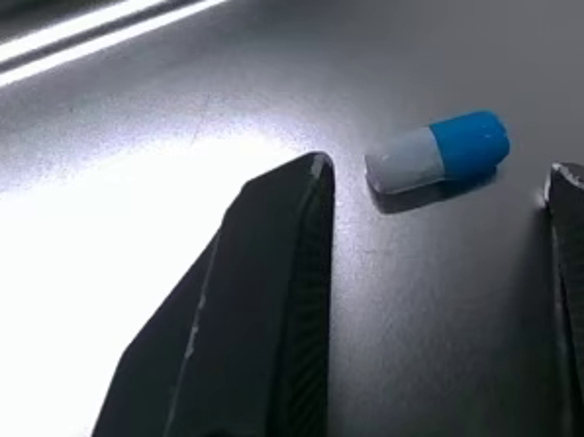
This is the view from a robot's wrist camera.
distance from camera to the capsule at (x=463, y=147)? [millimeters] Leave out the unit.
105
What's the real length of the capsule at (x=463, y=147), longest dimension? [millimeters] Leave out the unit.
20
